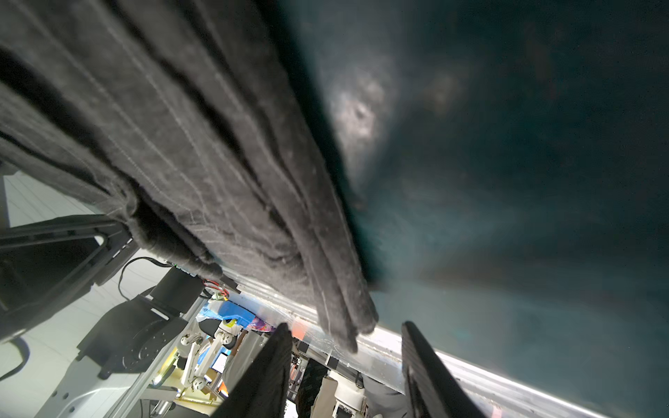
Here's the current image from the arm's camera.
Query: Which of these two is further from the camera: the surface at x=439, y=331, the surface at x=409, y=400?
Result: The surface at x=439, y=331
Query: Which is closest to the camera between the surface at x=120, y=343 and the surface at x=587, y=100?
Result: The surface at x=587, y=100
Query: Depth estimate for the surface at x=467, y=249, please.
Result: 2.9 inches
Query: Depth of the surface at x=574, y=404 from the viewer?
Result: 5.1 inches
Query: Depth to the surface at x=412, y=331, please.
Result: 3.3 inches
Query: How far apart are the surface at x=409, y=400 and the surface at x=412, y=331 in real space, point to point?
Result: 0.9 inches
